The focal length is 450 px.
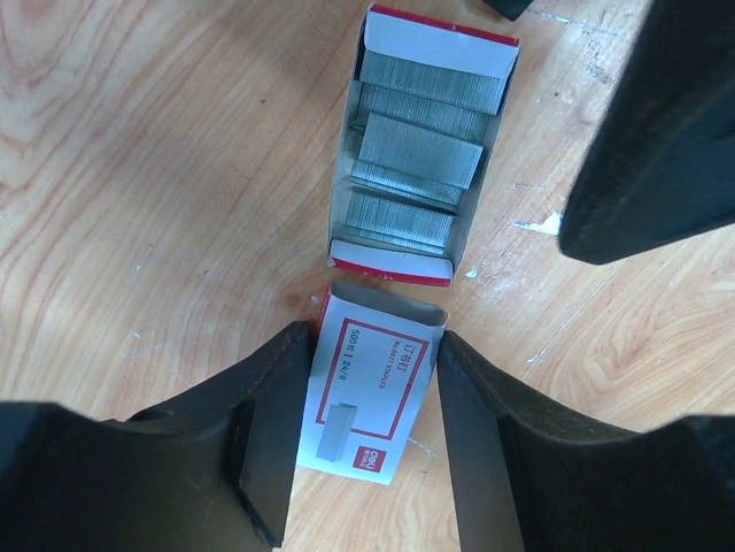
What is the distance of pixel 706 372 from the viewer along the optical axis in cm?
15.7

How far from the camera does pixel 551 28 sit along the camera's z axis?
115 mm

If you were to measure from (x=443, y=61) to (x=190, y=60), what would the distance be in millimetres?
67

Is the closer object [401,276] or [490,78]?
[490,78]

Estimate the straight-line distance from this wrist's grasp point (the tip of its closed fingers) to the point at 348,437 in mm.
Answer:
36

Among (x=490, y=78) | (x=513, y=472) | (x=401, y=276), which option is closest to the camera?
(x=513, y=472)

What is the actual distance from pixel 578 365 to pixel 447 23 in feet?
0.383

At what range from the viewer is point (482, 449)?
0.082 metres

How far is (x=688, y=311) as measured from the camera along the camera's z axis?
0.483ft

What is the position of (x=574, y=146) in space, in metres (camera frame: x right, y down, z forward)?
(0.057, -0.038, 0.127)

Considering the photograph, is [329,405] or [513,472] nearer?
[513,472]

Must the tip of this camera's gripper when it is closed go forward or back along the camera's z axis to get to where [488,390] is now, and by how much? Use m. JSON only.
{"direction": "back", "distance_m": 0.059}

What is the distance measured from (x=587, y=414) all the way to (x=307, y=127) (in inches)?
5.51

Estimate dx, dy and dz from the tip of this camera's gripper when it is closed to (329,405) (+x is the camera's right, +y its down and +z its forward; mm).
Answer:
(-14, 23, -1)

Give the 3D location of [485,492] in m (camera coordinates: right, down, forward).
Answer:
(0.020, 0.038, 0.080)

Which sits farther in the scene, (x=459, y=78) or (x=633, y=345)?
(x=633, y=345)

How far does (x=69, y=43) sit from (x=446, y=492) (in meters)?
0.196

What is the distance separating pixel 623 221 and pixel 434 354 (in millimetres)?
84

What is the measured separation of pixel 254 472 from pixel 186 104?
0.098m

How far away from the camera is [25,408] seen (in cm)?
3.4

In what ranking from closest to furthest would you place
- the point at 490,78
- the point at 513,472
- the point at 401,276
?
the point at 513,472 → the point at 490,78 → the point at 401,276

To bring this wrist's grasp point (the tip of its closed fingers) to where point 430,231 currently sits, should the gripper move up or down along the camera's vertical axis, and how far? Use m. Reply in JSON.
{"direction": "up", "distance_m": 0.032}

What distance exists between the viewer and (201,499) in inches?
2.39

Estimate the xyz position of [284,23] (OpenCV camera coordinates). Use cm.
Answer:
(-2.3, -6.6, 11.5)

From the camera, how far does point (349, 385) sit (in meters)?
0.145

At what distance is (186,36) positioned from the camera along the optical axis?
0.116 meters

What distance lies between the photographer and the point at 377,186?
12.3 centimetres
